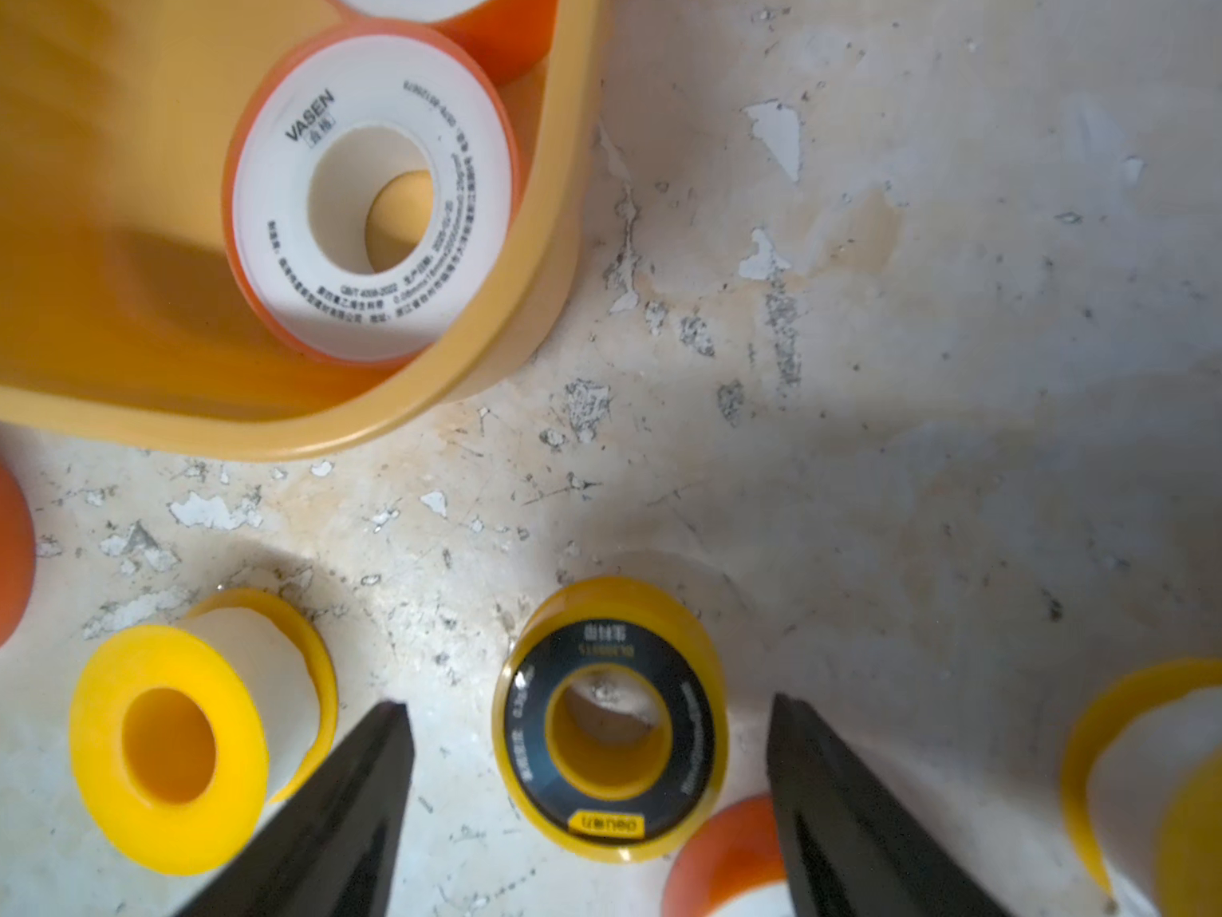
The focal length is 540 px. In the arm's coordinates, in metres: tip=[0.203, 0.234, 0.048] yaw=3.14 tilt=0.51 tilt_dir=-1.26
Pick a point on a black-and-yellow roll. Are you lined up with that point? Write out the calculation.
Black-and-yellow roll: pixel (616, 802)
Spot straight below the gripper: (589, 671)
Gap right in the image ≈ 0.005 m
Gap up in the image ≈ -0.028 m
Image right, in the arm's axes = (cos(yaw), sin(yaw)) = (cos(3.14), sin(3.14)) = (-1.000, 0.002)
Image up, in the arm's axes = (-sin(yaw), cos(yaw)) = (-0.002, -1.000)
Move = gap right × image right + gap up × image up = 0.005 × (-1.000, 0.002) + (-0.028) × (-0.002, -1.000) = (-0.005, 0.028) m
New position = tip + move = (0.203, 0.234) + (-0.005, 0.028) = (0.198, 0.262) m
Length of the move = √((-0.005)² + 0.028²) = 0.028 m
Lined up (within 0.02 m)? 0.028 ≥ 0.02, so no
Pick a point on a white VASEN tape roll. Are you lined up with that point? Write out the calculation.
White VASEN tape roll: pixel (376, 104)
Spot straight below the gripper: (589, 671)
Gap right in the image ≈ -0.045 m
Gap up in the image ≈ 0.116 m
Image right, in the arm's axes = (cos(yaw), sin(yaw)) = (cos(3.14), sin(3.14)) = (-1.000, 0.002)
Image up, in the arm's axes = (-sin(yaw), cos(yaw)) = (-0.002, -1.000)
Move = gap right × image right + gap up × image up = -0.045 × (-1.000, 0.002) + 0.116 × (-0.002, -1.000) = (0.045, -0.116) m
New position = tip + move = (0.203, 0.234) + (0.045, -0.116) = (0.248, 0.118) m
Length of the move = √(0.045² + (-0.116)²) = 0.124 m
Lined up (within 0.02 m)? 0.124 ≥ 0.02, so no
